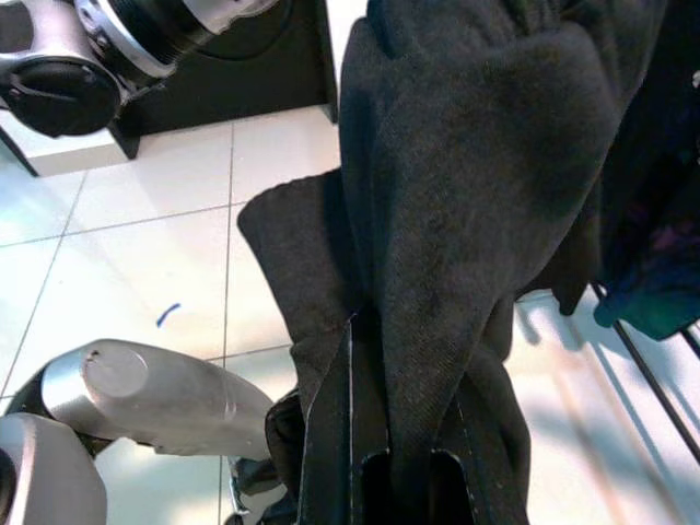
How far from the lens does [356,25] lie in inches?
4.32

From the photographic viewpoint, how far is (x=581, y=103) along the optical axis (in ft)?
0.23

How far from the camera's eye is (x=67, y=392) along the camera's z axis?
13.14 inches

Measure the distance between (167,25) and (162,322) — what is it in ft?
3.51

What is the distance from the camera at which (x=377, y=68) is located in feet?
0.30

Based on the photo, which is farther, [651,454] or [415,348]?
[651,454]

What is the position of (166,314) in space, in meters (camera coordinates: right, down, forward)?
(-0.503, 0.161, 1.218)

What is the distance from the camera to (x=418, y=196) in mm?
68

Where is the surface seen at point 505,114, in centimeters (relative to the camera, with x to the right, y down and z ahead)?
(2.5, -2.3, 7.1)

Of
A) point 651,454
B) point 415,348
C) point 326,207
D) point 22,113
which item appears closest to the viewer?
point 415,348

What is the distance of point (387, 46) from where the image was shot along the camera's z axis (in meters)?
0.09

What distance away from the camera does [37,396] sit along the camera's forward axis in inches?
12.94

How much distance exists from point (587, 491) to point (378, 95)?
0.96 m

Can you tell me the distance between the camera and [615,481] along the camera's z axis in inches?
31.97

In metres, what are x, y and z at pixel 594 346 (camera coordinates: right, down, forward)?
(0.548, 0.202, 0.988)

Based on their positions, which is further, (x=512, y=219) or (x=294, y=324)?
(x=294, y=324)

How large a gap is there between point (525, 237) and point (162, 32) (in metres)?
0.27

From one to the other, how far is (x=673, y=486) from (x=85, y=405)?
0.96 meters

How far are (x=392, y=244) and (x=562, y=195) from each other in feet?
0.11

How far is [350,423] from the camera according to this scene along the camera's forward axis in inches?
2.49

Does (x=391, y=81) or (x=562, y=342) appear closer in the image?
(x=391, y=81)

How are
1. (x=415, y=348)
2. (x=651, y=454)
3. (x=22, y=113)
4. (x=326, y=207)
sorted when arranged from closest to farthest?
1. (x=415, y=348)
2. (x=326, y=207)
3. (x=22, y=113)
4. (x=651, y=454)
